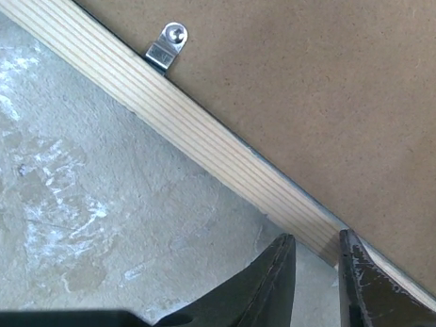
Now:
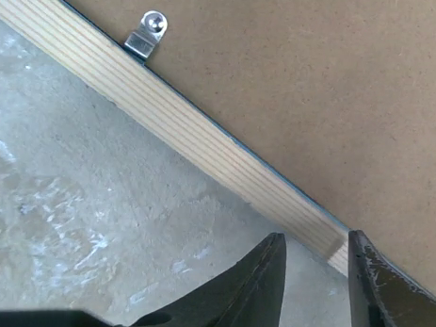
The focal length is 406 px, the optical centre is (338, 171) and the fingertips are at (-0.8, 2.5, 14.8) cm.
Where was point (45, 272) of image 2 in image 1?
[39, 239]
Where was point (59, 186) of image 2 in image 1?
[62, 148]
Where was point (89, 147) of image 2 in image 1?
[96, 110]
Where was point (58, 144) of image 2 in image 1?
[64, 105]
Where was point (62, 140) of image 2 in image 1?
[69, 101]
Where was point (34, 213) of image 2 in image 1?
[33, 175]
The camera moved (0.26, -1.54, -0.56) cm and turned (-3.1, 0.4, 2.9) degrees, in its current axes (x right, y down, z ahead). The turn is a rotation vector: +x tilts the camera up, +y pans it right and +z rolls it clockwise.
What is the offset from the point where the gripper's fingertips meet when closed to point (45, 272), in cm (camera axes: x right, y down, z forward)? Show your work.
In image 1: (39, 239)
Lens distortion: small
With the camera's turn undone = (39, 239) rotated by (3.1, -0.4, -2.9) degrees = (40, 232)
Shift in y = 232 − 272 = -40 px
Pixels from centre = 232 − 171 = 61 px
Depth = (focal length × move down − pixels from centre × move ahead) / shift = (406 × (-1.54) − 61 × (-0.56)) / (-40) = (-625.24 − (-34.16)) / (-40) = -591.08 / (-40) = 14.8 cm
Right of the camera = (x − centre x) × depth / focal length = (45 − 338) × 14.8 / 406 = -10.7 cm
Down from the camera = (y − centre y) × depth / focal length = (272 − 171) × 14.8 / 406 = 3.7 cm
From the fingertips = (right, down, depth) − fingertips = (-10.7, 3.7, 14.8) − (-0.8, 2.5, 14.8) = (-9.9, 1.2, 0.0) cm
Is that point where the fingertips would close? no
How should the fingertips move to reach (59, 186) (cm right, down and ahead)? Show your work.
In image 1: (62, 148)
Lens distortion: small
With the camera's turn undone = (62, 148) rotated by (3.1, -0.4, -2.9) degrees = (55, 140)
Shift in y = 140 − 186 = -46 px
Pixels from centre = 140 − 171 = -31 px
Depth = (focal length × move down − pixels from centre × move ahead) / shift = (406 × (-1.54) − (-31) × (-0.56)) / (-46) = (-625.24 − 17.36) / (-46) = -642.6 / (-46) = 14.0 cm
Right of the camera = (x − centre x) × depth / focal length = (59 − 338) × 14.0 / 406 = -9.6 cm
Down from the camera = (y − centre y) × depth / focal length = (186 − 171) × 14.0 / 406 = 0.5 cm
From the fingertips = (right, down, depth) − fingertips = (-9.6, 0.5, 14.0) − (-0.8, 2.5, 14.8) = (-8.8, -2.0, -0.8) cm
Is that point where the fingertips would close? no
